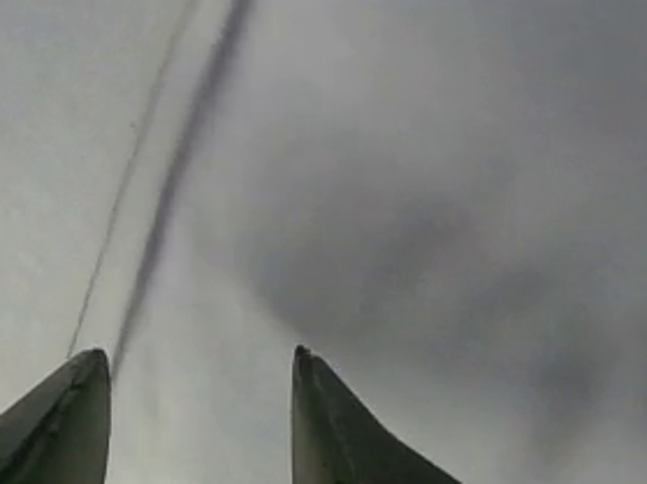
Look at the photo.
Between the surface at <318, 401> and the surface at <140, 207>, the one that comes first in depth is the surface at <318, 401>.
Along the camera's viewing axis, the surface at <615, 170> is 15.8 centimetres out.
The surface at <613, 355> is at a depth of 17.9 centimetres.
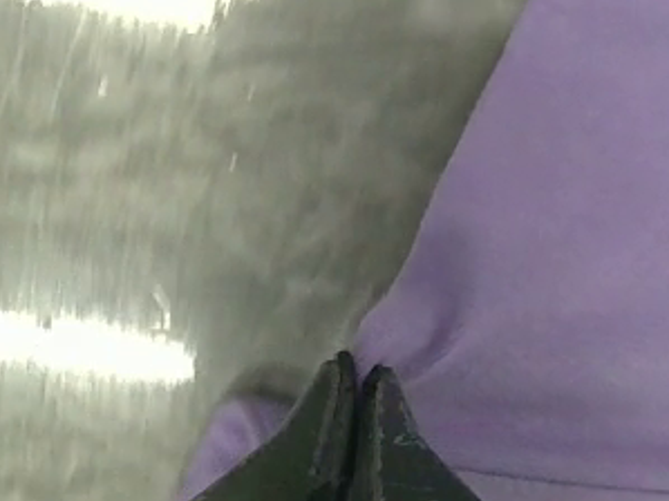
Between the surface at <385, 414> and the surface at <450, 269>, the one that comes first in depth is the surface at <385, 414>.
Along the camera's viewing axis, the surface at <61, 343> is 20.7 centimetres out.
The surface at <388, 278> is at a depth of 20.8 centimetres.
